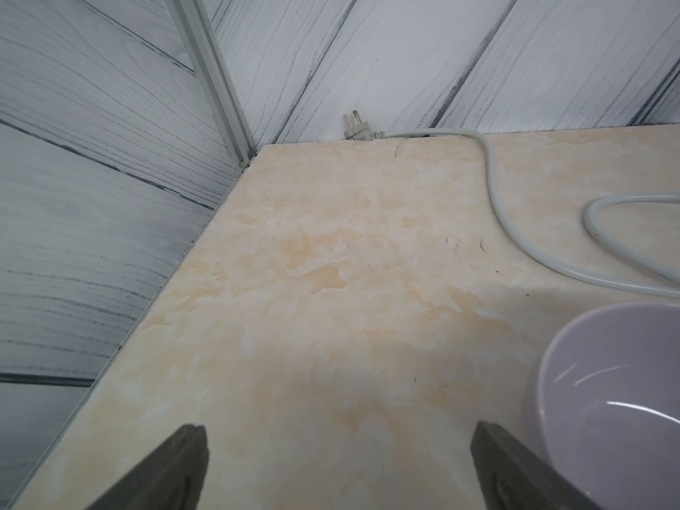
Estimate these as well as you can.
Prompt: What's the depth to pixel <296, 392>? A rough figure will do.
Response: I'd estimate 18 centimeters.

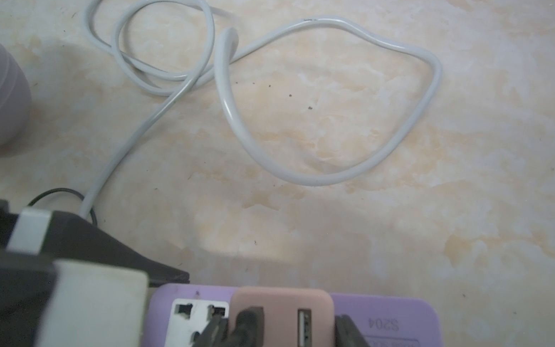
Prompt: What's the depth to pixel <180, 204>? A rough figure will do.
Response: I'd estimate 19 centimeters.

